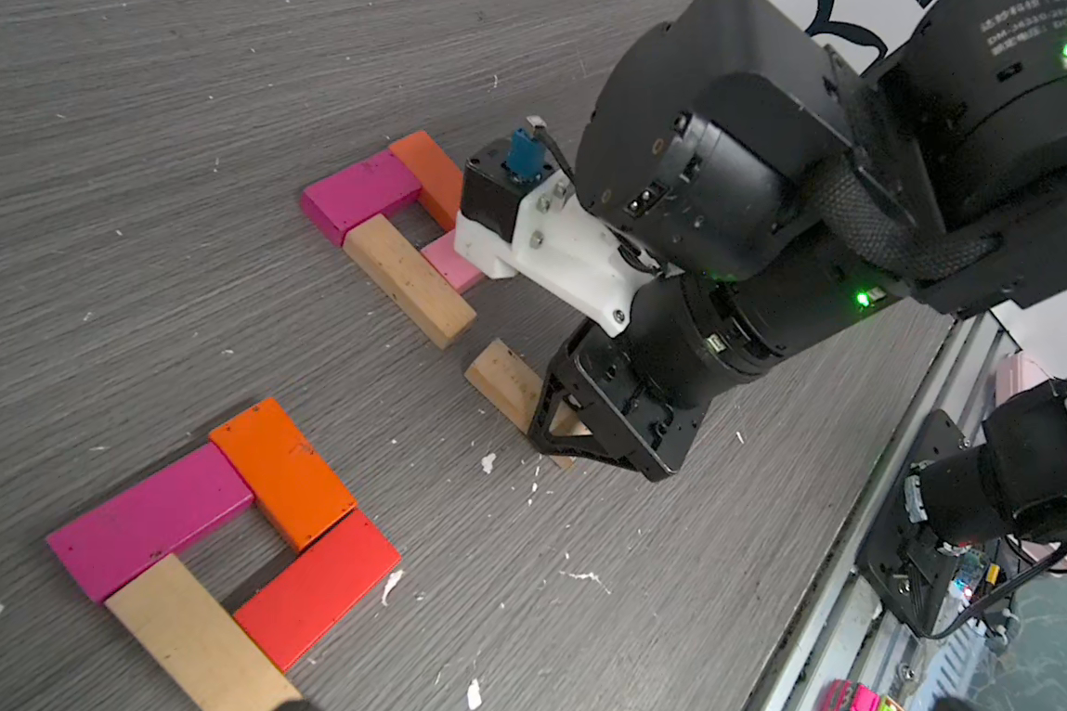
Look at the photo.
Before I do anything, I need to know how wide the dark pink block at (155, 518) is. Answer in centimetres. 2.9 cm, roughly.
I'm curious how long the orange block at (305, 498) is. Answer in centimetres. Maybe 6.0 cm.
